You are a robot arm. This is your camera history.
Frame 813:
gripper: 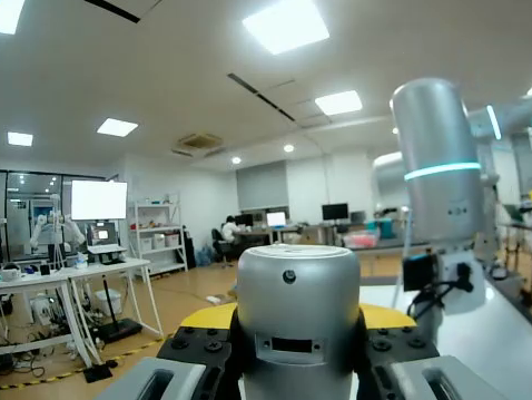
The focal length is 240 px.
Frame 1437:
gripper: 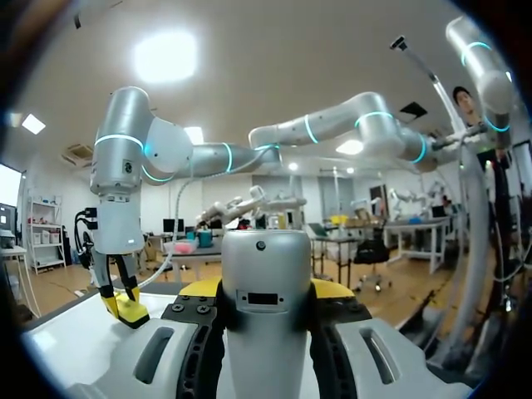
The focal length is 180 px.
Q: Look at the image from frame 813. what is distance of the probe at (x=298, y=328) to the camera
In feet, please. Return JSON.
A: {"value_ft": 0.2}
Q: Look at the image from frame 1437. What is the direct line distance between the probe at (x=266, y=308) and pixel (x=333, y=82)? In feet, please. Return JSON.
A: {"value_ft": 8.2}
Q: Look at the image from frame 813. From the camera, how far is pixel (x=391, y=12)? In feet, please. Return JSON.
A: {"value_ft": 4.4}
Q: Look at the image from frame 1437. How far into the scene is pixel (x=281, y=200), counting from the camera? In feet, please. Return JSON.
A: {"value_ft": 6.3}
